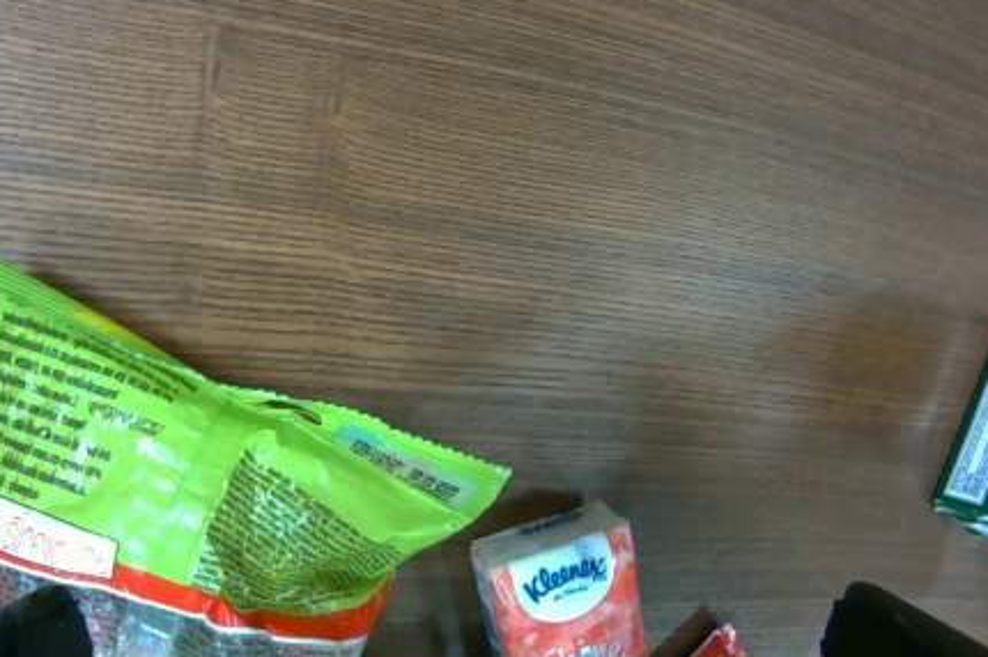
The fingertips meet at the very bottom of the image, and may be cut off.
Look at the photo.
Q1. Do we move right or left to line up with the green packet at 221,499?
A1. Left.

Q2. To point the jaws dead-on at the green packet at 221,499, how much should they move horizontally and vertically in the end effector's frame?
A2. Left 59 millimetres and down 40 millimetres.

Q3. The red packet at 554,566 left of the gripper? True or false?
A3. False.

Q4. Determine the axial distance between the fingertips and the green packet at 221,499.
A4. 80 millimetres.

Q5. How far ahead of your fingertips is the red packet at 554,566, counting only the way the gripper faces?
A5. 118 millimetres.

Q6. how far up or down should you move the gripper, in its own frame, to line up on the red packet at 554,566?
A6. Down 94 millimetres.

